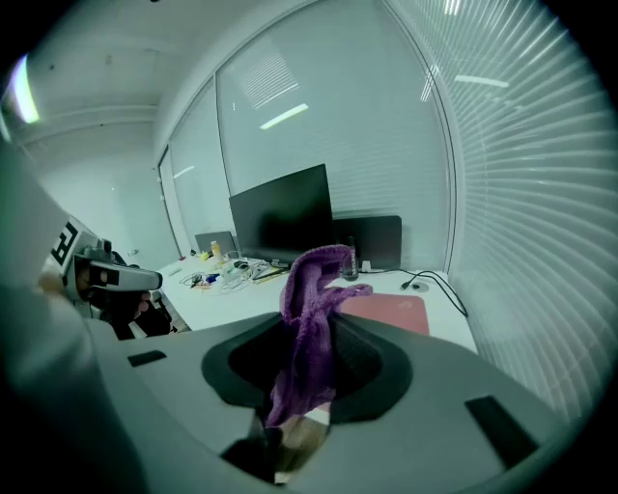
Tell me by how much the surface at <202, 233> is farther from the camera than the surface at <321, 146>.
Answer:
0.74 metres
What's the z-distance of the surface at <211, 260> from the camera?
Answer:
1.28 metres
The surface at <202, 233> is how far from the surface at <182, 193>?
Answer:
0.68 metres
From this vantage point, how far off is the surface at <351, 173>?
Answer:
0.59 metres
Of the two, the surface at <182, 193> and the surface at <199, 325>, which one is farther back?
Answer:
the surface at <182, 193>
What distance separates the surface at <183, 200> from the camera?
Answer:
1.45 metres
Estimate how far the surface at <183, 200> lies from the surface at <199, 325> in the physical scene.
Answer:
1.74 metres
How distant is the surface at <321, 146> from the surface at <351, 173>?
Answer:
0.19 metres
